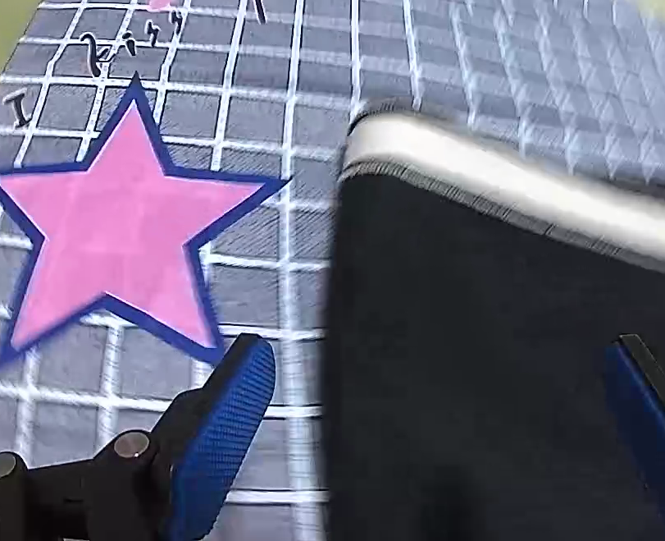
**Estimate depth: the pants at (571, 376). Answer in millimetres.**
The depth is 235 mm.

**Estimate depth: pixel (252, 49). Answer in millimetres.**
The depth is 323 mm.

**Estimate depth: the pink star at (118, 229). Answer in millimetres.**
The depth is 254 mm.

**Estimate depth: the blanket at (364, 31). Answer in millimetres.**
The depth is 346 mm.

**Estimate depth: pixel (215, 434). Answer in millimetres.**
The depth is 88 mm.

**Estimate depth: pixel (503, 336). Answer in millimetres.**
The depth is 240 mm.

